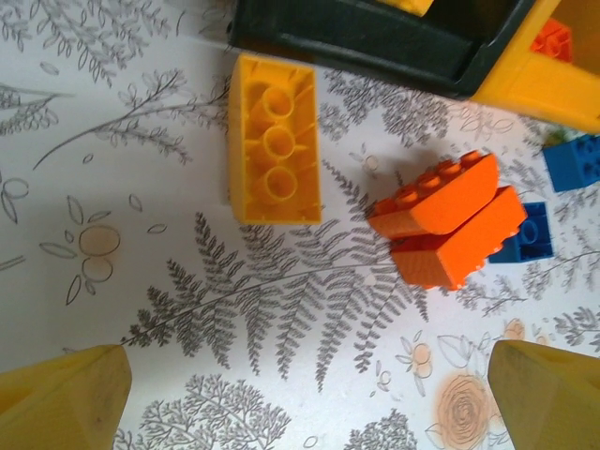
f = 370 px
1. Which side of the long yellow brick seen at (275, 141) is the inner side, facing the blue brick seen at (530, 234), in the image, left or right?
Right
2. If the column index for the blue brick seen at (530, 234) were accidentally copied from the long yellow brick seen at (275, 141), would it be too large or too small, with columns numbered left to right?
Too small
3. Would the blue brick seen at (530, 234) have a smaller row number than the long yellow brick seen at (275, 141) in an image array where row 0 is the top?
No
